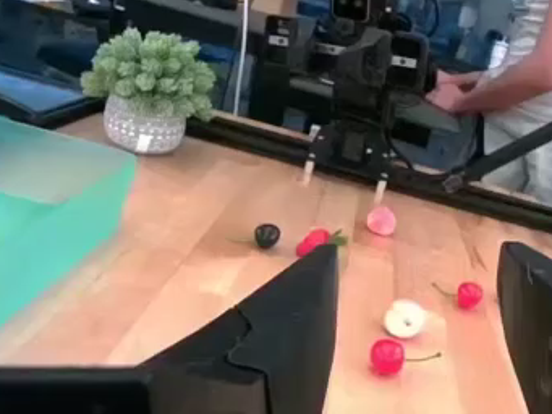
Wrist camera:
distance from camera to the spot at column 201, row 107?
26.7 inches
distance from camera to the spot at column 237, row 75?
45.7 inches
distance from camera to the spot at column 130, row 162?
18.5 inches
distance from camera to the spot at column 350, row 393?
14.0 inches
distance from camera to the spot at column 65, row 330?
14.6 inches
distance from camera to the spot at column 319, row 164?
30.2 inches
